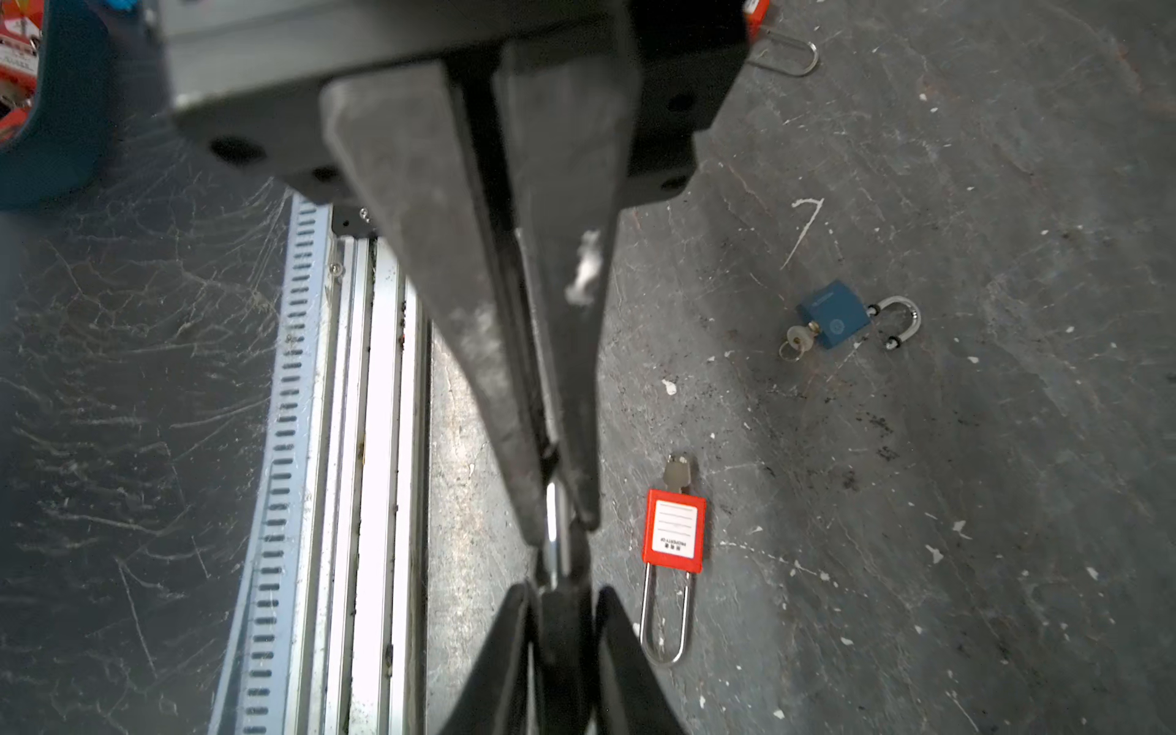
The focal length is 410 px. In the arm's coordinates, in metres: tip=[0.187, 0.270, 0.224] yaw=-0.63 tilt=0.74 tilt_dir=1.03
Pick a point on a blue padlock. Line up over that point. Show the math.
Blue padlock: pixel (835, 310)
Spot straight below the gripper: (557, 602)
Error right in the image ≈ 0.189 m
Error up in the image ≈ 0.141 m
Image right, in the arm's axes = (cos(yaw), sin(yaw)) = (cos(-0.63), sin(-0.63)) = (0.808, -0.589)
Image up, in the arm's axes = (-sin(yaw), cos(yaw)) = (0.589, 0.808)
Move = error right × image right + error up × image up = 0.189 × (0.808, -0.589) + 0.141 × (0.589, 0.808) = (0.236, 0.003) m
Goal = tip + move = (0.187, 0.270) + (0.236, 0.003) = (0.423, 0.273) m
Distance to move = √(0.236² + 0.003²) = 0.236 m
Already lined up (within 0.02 m)? 0.236 ≥ 0.02, so no
